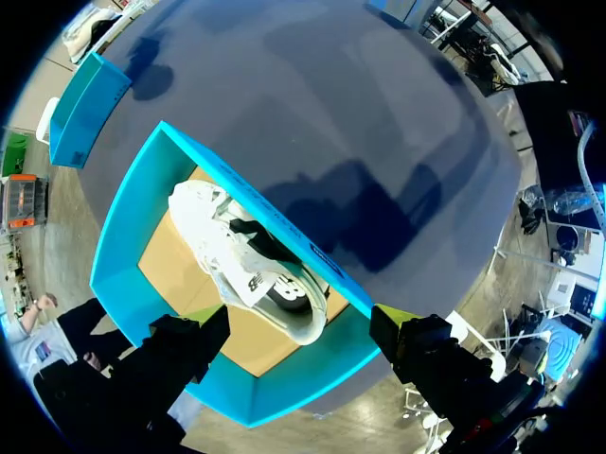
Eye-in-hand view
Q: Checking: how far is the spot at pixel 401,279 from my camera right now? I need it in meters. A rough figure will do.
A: Approx. 0.33 m
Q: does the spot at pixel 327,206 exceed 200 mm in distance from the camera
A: Yes
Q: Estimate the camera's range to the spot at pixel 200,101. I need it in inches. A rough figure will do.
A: Approx. 12 in
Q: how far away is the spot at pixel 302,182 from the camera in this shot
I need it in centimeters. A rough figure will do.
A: Approx. 31 cm
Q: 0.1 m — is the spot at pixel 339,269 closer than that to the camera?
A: No
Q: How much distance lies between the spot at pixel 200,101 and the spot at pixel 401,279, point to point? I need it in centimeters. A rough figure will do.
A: Approx. 51 cm
